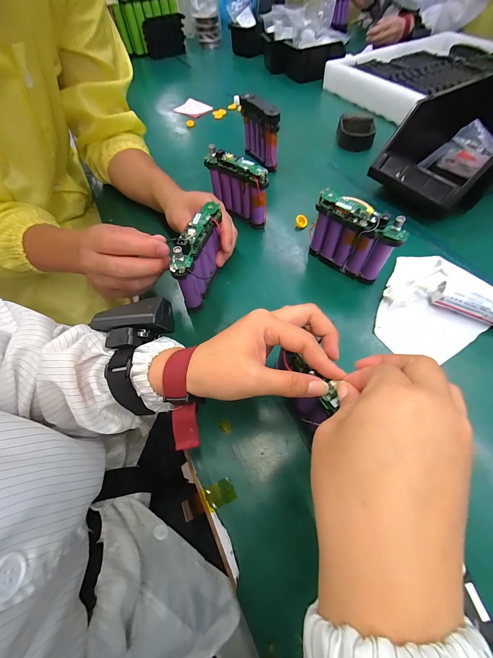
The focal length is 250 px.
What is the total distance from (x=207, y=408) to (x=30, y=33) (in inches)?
20.04

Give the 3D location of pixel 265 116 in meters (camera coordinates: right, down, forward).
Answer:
(0.033, -0.381, 0.449)

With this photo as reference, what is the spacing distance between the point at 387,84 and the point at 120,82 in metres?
0.63

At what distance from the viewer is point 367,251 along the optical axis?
32.4 centimetres

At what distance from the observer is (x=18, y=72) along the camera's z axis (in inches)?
12.19

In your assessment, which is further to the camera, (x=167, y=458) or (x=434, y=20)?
(x=434, y=20)

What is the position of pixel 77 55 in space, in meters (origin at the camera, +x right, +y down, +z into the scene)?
(-0.255, -0.412, 0.378)

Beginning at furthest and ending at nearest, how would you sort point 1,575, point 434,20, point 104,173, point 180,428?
point 434,20 > point 104,173 > point 180,428 > point 1,575

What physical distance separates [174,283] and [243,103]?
396 millimetres

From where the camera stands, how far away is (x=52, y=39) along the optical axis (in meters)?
0.33

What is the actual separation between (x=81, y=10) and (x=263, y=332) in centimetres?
53.2

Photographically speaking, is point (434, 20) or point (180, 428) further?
point (434, 20)

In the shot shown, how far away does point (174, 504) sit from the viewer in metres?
0.40

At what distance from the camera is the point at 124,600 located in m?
0.27

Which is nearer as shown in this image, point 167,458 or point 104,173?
point 167,458

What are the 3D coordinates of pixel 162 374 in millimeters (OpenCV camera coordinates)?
(-66, 36, 198)

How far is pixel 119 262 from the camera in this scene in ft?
0.84

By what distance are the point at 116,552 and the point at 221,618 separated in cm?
22.6

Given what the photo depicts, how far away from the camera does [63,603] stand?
0.551 ft

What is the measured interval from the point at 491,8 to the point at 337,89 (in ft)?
3.42

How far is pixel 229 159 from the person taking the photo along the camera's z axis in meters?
0.38

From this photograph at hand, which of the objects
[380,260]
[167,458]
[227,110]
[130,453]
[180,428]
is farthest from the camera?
[227,110]

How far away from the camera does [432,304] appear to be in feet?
1.10
